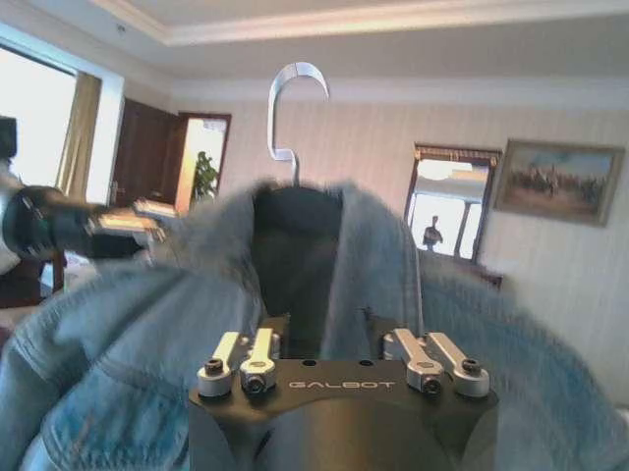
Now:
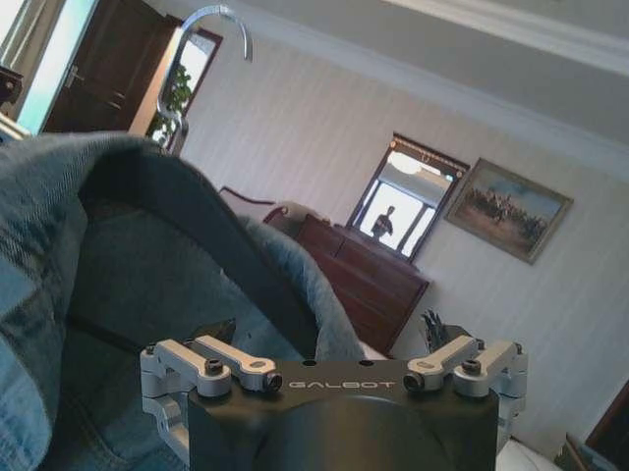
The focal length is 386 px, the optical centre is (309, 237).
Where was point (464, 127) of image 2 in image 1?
[482, 116]
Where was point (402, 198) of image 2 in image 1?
[443, 204]
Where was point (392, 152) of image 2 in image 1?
[419, 163]
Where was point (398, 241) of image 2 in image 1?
[453, 247]
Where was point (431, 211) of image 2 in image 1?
[478, 206]
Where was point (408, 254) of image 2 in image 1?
[469, 256]
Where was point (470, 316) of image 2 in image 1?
[557, 299]
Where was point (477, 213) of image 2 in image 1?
[525, 193]
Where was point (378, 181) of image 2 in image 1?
[415, 194]
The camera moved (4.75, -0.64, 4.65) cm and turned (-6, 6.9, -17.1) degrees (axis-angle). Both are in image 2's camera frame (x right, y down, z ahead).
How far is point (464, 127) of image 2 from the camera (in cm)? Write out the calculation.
In image 1: (482, 116)
Lens distortion: small
Corrected for the turn = (482, 116) rotated by (6, -6.9, 17.1) degrees = (466, 127)
Parallax in x = 466 - 464 = 2 px, too small to triangulate
Estimated depth ≈ 340.1 cm
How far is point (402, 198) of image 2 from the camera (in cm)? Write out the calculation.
In image 1: (443, 204)
Lens distortion: small
Corrected for the turn = (443, 204) rotated by (6, -6.9, 17.1) degrees = (404, 199)
Parallax in x = 404 - 402 = 2 px, too small to triangulate
Estimated depth ≈ 354.3 cm
